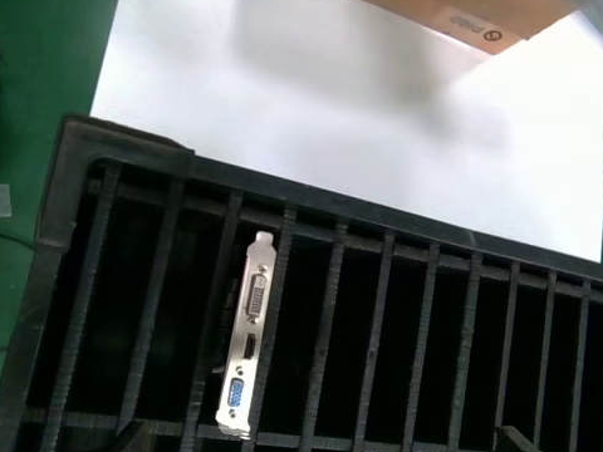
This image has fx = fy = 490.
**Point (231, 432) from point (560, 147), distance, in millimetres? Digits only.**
516

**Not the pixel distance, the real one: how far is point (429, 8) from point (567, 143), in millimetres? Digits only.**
248

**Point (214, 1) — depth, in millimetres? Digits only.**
464

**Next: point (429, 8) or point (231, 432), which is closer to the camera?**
point (231, 432)

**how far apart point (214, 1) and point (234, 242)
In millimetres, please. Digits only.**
260

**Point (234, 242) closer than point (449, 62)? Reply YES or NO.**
YES

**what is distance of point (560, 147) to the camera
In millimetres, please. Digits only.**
603

